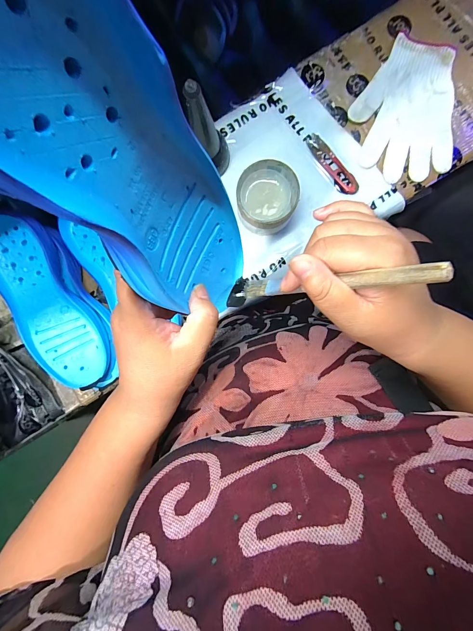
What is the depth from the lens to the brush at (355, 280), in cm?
21.2
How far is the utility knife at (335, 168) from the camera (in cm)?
43.2
